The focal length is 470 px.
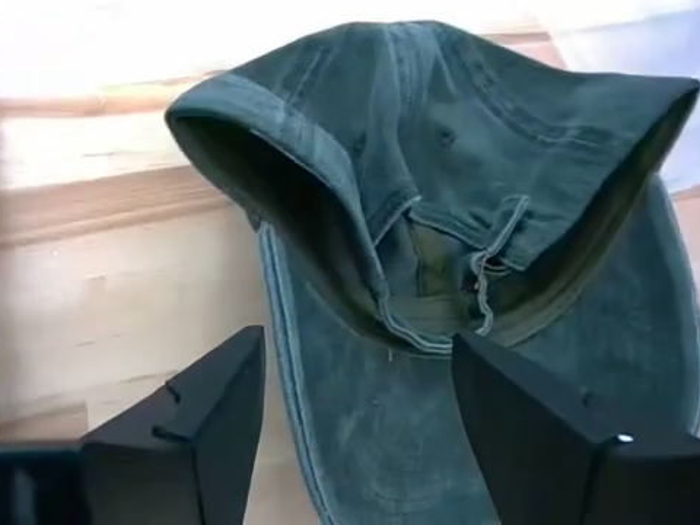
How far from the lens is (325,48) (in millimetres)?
204

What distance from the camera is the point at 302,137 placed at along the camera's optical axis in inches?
5.89

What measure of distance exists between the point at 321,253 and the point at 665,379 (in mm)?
151

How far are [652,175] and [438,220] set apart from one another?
0.290ft

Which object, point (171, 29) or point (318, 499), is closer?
point (318, 499)

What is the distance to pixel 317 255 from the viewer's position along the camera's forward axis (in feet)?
0.558

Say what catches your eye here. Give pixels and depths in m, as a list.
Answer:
- green hat (464,219): 0.224 m

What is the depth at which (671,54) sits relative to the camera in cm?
28.7

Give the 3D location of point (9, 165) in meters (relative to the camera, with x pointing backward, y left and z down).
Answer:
(-0.202, 0.153, -0.044)

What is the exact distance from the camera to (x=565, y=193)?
205mm

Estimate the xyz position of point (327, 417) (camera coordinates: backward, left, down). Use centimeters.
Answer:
(-17.4, 0.9, 5.7)

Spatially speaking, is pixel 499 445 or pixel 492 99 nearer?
pixel 499 445

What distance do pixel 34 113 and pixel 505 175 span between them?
0.222 m

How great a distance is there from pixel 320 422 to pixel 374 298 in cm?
5.0

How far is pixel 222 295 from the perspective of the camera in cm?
20.7

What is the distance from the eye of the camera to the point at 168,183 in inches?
8.42

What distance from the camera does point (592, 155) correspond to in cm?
20.5
